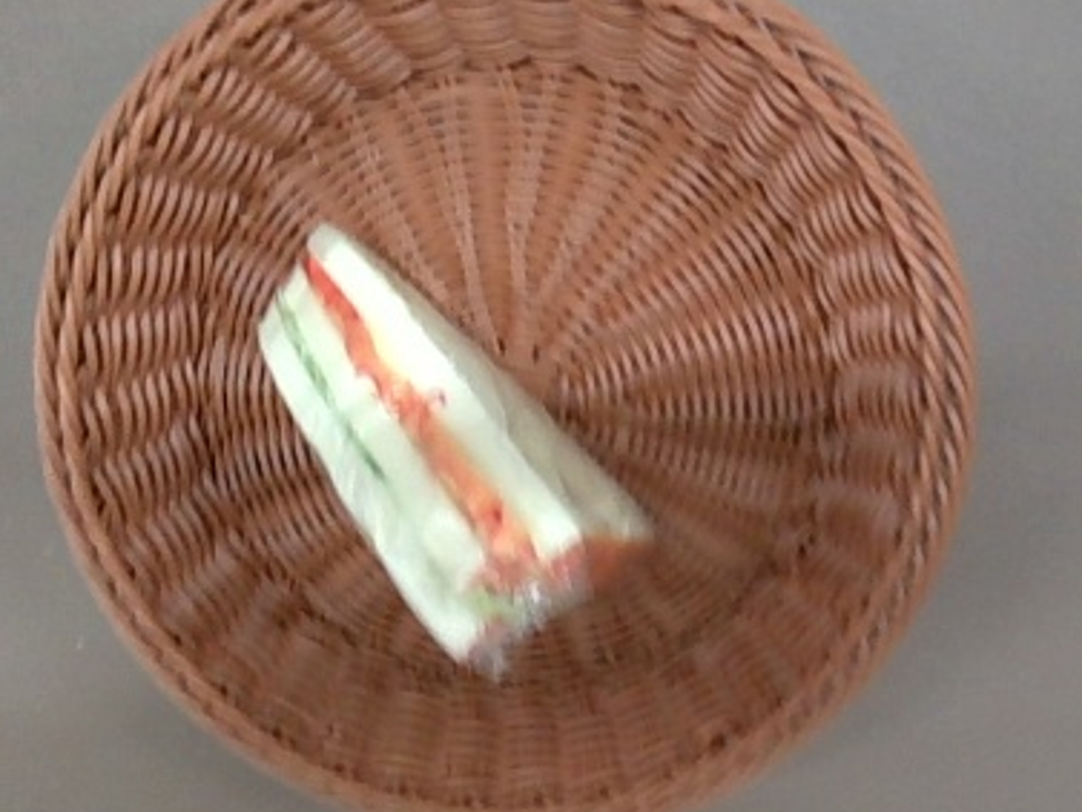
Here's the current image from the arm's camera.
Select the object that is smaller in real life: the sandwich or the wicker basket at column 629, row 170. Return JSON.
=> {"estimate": "sandwich"}
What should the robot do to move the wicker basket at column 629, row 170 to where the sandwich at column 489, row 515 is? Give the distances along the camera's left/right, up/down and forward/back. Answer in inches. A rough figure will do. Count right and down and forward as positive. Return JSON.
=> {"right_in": -2, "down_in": 4, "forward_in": -3}
